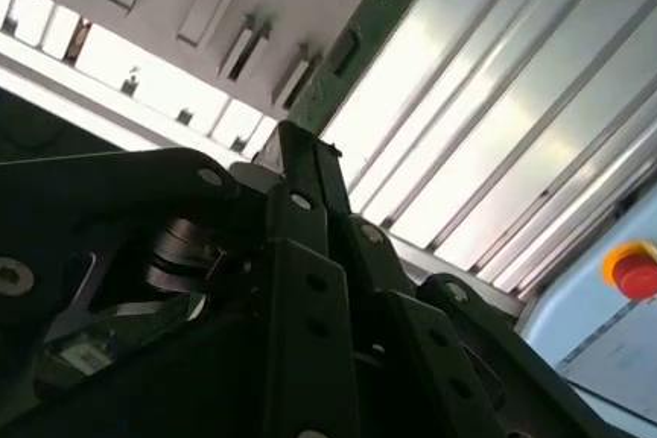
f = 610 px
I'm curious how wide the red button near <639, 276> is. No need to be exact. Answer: Maybe 3 cm.
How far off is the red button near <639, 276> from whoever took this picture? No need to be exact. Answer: I'd say 38 cm.
